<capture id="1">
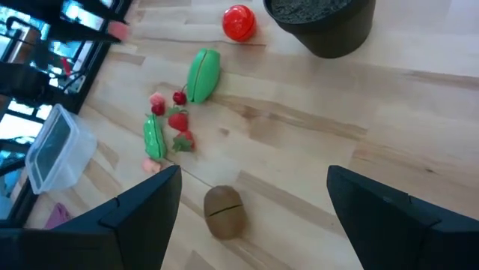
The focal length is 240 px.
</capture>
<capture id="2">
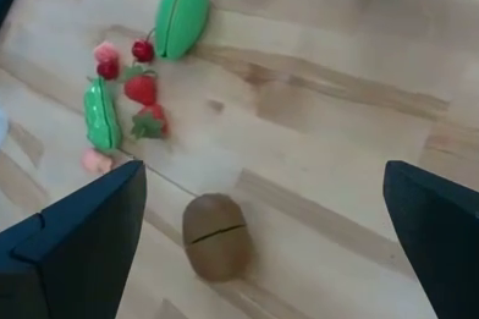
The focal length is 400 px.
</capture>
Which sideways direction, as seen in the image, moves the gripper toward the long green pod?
Left
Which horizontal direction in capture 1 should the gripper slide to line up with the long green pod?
Left
